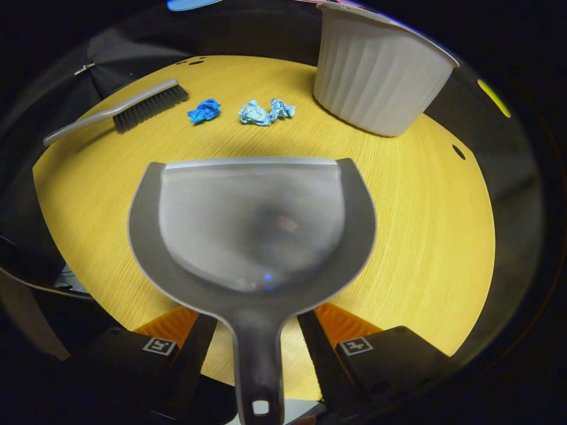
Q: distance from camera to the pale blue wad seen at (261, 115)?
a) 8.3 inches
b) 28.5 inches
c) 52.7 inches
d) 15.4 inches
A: a)
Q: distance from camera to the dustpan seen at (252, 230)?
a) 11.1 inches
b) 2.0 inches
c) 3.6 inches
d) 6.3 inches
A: d)
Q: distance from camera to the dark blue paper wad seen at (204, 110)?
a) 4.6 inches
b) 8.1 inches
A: b)
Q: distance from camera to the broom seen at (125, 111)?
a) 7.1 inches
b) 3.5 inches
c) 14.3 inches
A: a)
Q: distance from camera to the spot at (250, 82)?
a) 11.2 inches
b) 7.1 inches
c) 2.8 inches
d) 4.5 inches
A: a)
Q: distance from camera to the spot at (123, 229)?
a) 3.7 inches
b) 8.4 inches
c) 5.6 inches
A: c)
